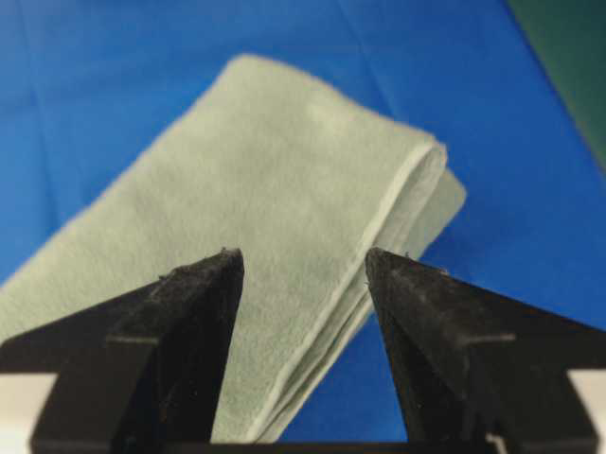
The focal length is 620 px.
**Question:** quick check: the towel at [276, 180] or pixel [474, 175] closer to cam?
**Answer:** The towel at [276, 180].

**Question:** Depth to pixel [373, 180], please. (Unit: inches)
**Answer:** I'd say 15.0 in.

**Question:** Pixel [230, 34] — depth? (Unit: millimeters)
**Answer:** Roughly 563 mm.

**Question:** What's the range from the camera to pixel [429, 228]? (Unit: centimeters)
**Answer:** The depth is 42.1 cm.

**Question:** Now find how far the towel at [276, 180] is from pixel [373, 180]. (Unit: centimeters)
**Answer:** They're about 6.4 cm apart.

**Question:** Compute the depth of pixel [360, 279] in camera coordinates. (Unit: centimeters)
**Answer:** Looks like 37.0 cm.

